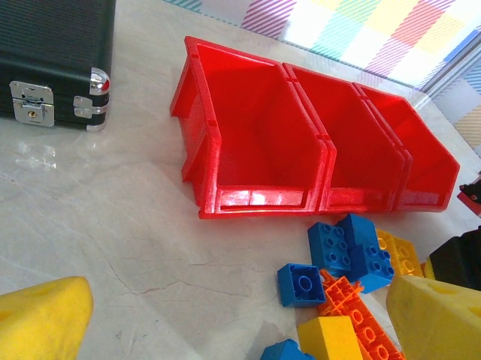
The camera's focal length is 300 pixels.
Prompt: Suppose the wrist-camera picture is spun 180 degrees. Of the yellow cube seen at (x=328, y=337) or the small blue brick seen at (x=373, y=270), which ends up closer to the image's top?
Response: the yellow cube

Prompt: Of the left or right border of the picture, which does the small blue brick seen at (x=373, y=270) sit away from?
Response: left

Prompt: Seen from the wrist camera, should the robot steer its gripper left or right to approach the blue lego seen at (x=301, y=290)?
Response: right

